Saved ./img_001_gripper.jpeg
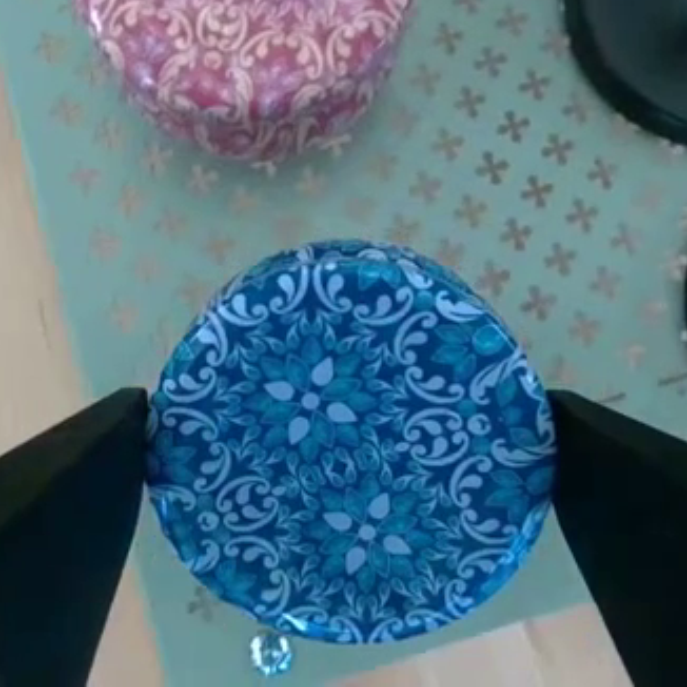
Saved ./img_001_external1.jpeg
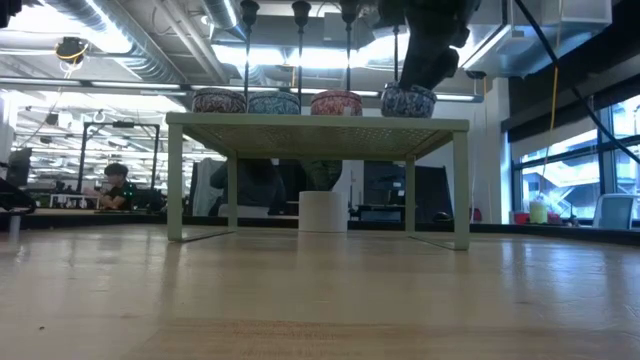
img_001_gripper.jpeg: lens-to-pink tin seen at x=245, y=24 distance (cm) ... 11.5
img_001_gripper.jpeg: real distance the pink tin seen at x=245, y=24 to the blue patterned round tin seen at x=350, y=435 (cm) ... 7.0
